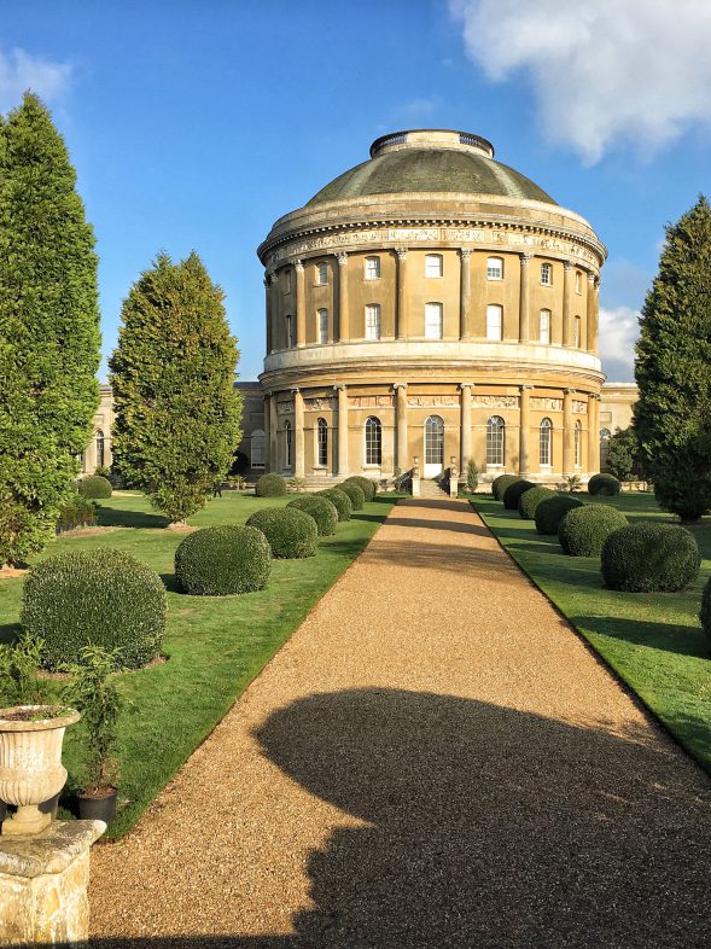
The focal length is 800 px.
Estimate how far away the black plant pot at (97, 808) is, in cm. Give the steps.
Edges: (77, 806), (117, 806)
Real size: about 27.2 cm
Apparent size = 117 - 77 = 40 px
Depth = focal length * real size / apparent size = 800 * 27.2 / 40 = 544.0 cm
